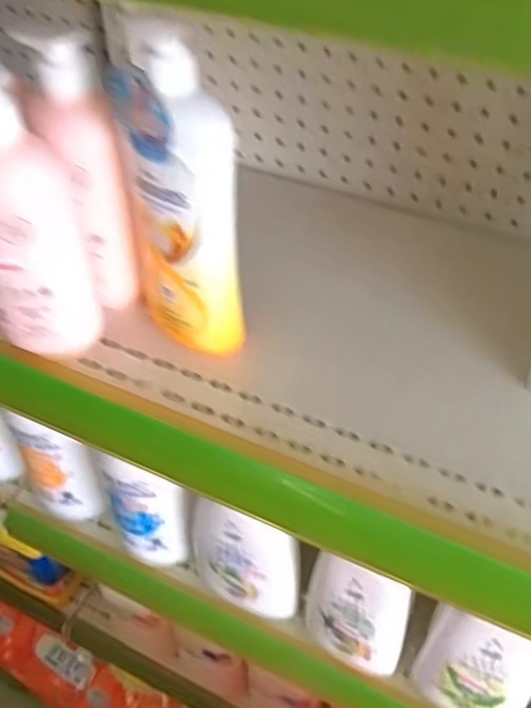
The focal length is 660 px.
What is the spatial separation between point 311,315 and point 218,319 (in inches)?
2.98

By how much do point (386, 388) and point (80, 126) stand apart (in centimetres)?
29.4

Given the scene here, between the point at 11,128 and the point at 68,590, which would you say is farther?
the point at 68,590

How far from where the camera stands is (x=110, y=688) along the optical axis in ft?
3.845

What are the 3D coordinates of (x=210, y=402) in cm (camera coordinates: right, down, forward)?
(-3.9, 3.5, 47.9)

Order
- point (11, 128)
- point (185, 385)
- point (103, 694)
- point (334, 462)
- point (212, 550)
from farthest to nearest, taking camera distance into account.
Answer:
point (103, 694)
point (212, 550)
point (185, 385)
point (334, 462)
point (11, 128)

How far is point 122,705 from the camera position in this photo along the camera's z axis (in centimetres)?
115.9

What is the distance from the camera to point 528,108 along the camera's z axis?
1.255 ft

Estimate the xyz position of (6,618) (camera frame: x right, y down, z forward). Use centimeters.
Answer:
(-48.8, 49.9, 126.5)

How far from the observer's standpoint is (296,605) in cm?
62.5

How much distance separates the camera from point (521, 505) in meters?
0.410

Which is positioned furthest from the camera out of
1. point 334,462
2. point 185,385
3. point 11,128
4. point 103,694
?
point 103,694

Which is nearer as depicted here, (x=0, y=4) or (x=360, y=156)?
(x=0, y=4)

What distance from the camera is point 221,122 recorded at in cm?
39.1

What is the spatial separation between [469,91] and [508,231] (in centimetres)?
9.9

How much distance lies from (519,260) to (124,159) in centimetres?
27.6

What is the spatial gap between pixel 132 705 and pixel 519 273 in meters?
1.043

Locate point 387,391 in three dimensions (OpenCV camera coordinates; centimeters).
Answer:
(9.9, 3.0, 52.3)

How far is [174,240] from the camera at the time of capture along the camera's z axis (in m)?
0.435

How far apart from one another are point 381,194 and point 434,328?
11.0 cm

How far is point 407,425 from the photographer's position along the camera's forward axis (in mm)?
524

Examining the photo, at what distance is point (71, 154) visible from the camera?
0.447 meters
